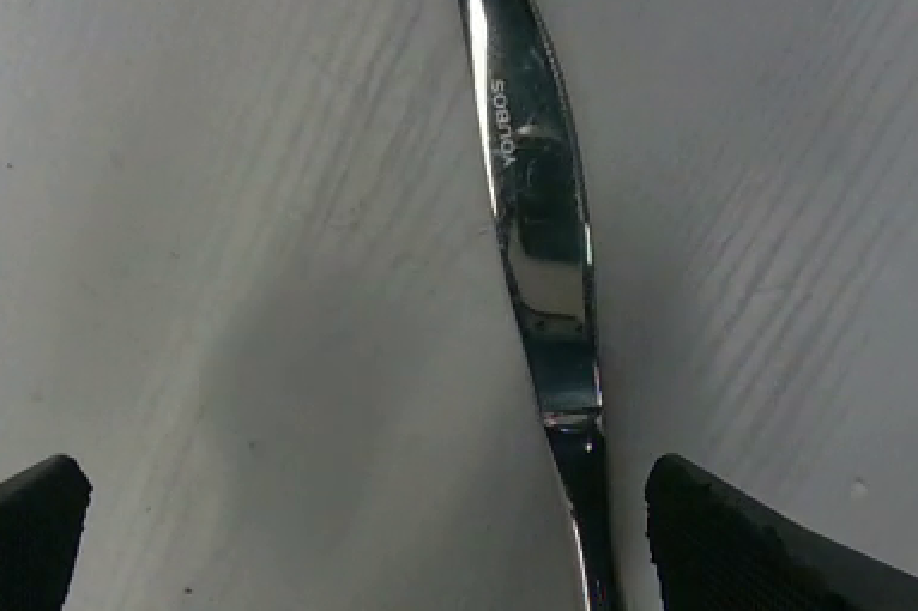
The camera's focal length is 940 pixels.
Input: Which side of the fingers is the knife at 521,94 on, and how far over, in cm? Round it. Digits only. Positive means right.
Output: 3
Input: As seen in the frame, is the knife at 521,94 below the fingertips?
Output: no
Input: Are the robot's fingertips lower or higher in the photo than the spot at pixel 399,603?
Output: higher
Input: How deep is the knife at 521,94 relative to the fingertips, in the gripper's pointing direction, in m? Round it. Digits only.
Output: 0.06
